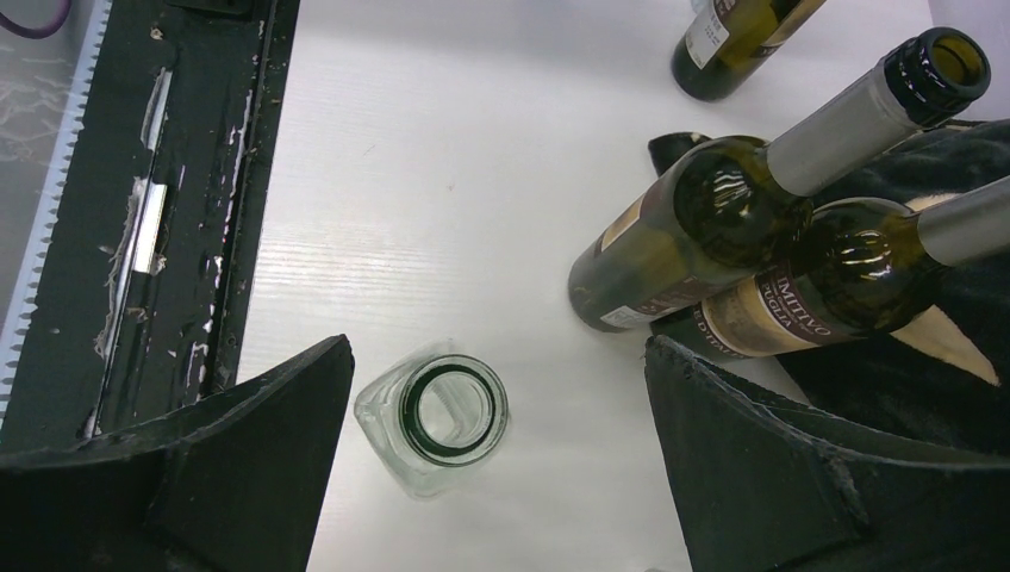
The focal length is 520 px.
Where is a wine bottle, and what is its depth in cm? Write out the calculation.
Pixel: (853, 285)
Edges: (822, 207), (846, 339)
Span in pixels = sqrt((846 - 822)^2 + (339 - 207)^2) = 134 px
Actual span: about 7.2 cm
Distance from the camera = focal length * actual span / span in pixels = 520 * 7.2 / 134 = 27.9 cm
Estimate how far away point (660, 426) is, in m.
0.14
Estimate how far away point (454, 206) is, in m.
0.43
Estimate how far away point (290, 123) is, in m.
0.42
